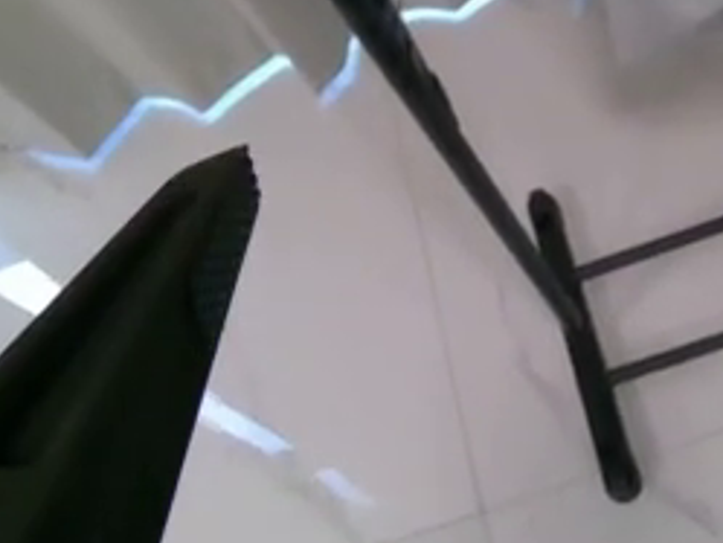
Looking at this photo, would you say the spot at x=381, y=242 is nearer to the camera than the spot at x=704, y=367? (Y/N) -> N
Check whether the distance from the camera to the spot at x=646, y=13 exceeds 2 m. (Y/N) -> N
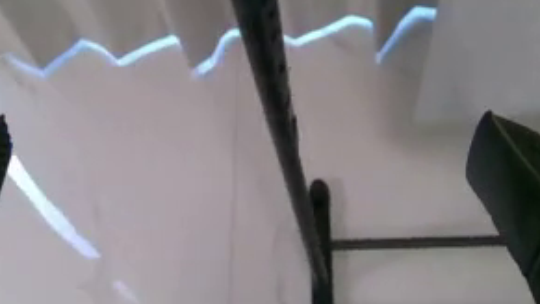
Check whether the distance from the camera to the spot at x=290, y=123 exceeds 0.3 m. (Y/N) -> Y
